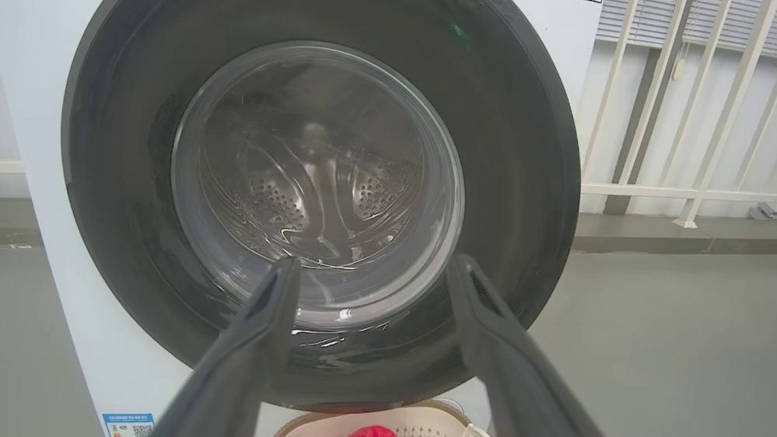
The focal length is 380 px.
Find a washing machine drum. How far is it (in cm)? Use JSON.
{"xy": [316, 114], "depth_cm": 41.5}
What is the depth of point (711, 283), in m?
1.233
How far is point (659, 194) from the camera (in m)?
1.540
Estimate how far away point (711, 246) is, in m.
1.434
